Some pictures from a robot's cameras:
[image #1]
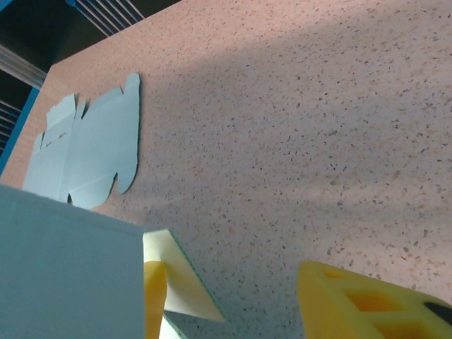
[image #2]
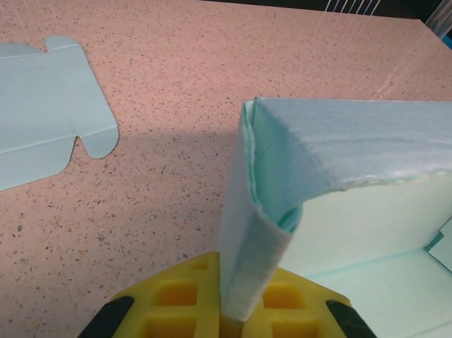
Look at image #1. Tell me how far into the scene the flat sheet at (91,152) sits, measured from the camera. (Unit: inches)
16.8 inches.
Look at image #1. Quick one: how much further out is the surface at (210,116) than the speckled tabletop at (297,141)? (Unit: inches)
2.8 inches.
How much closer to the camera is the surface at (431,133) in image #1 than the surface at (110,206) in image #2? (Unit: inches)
2.1 inches.
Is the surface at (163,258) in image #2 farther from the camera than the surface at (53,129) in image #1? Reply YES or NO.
NO.
